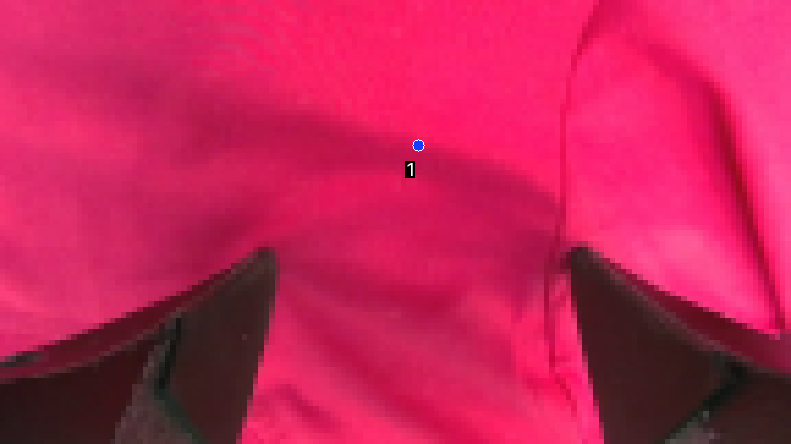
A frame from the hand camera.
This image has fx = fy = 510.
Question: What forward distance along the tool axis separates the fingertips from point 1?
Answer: Estimated 1.5 cm.

